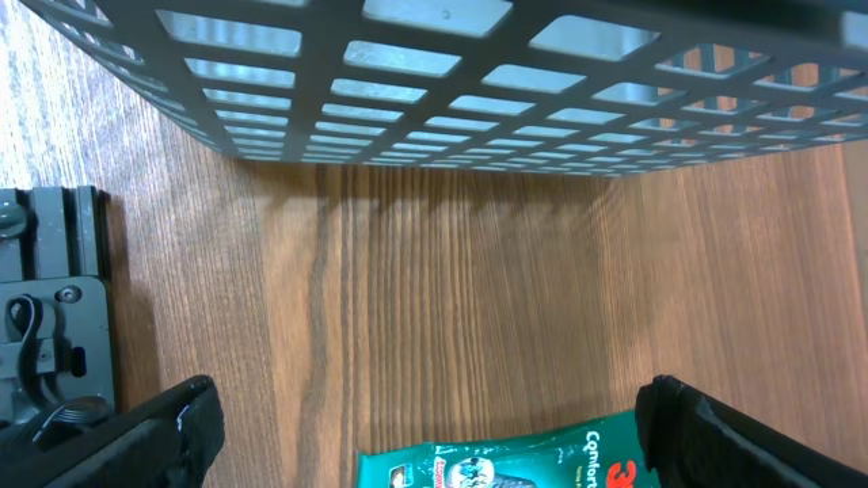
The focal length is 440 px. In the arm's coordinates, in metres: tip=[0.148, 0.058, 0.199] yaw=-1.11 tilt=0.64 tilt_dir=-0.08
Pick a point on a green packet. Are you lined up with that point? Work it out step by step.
Green packet: at (586, 454)
Where the gripper would land if lowered vertically: (316, 317)
Error right in the picture ≈ 0.207 m
Error up in the picture ≈ -0.109 m
Picture right, in the arm's axes = (cos(yaw), sin(yaw)) = (cos(-1.11), sin(-1.11)) = (0.445, -0.896)
Picture up, in the arm's axes = (-sin(yaw), cos(yaw)) = (0.896, 0.445)
Move = error right × picture right + error up × picture up = 0.207 × (0.445, -0.896) + (-0.109) × (0.896, 0.445) = (-0.006, -0.234) m
Target = tip + move = (0.148, 0.058) + (-0.006, -0.234) = (0.142, -0.176) m
Distance to move = √((-0.006)² + (-0.234)²) = 0.234 m
Lined up (within 0.02 m)? 0.234 ≥ 0.02, so no
